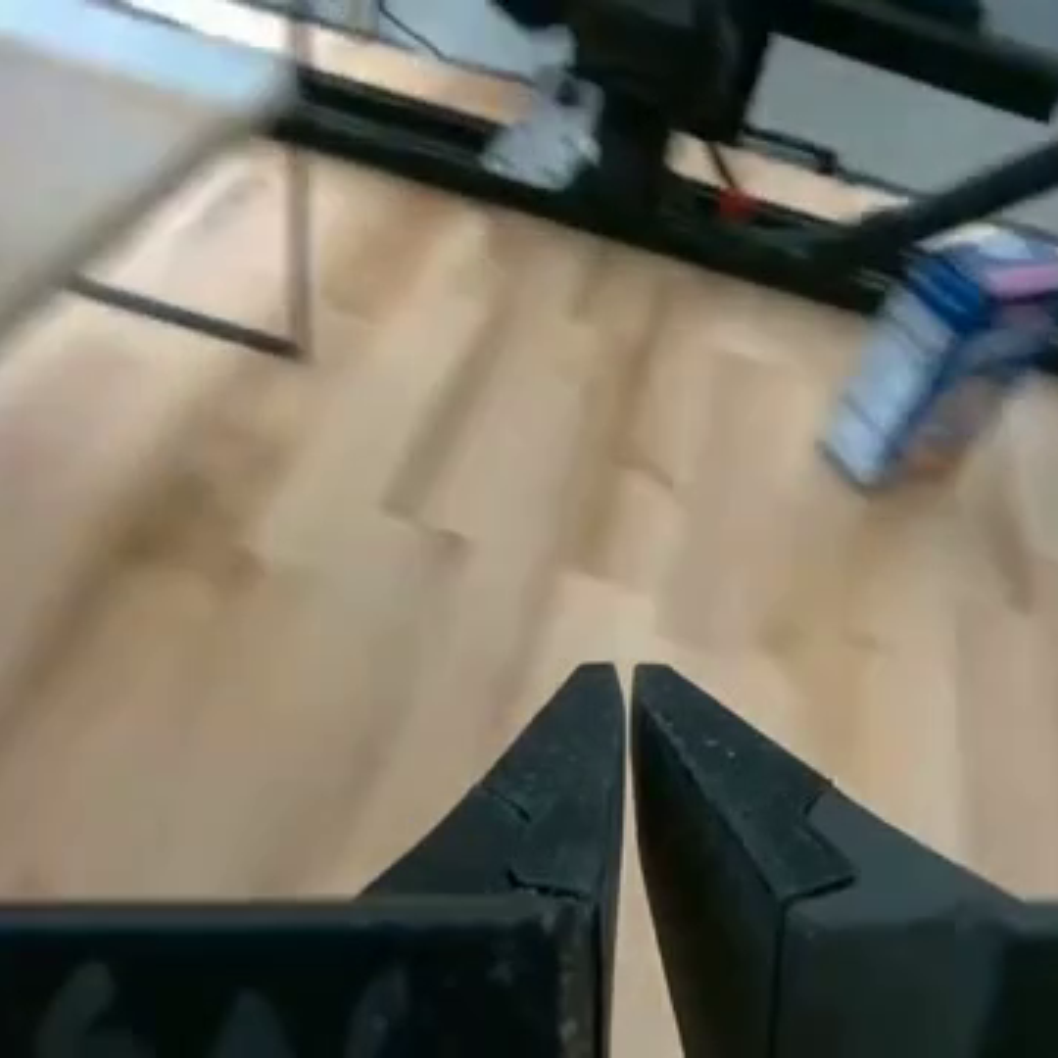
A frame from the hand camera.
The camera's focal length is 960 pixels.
[INFO] physical length of the blue cereal box at (974, 312): 0.13 meters
[INFO] the blue cereal box at (974, 312) depth value: 0.41 meters
